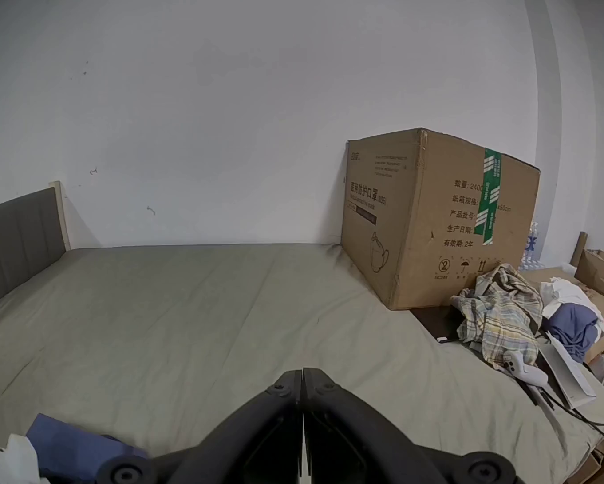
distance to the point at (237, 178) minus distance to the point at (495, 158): 526 mm
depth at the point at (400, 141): 635 mm
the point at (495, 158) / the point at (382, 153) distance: 357 mm
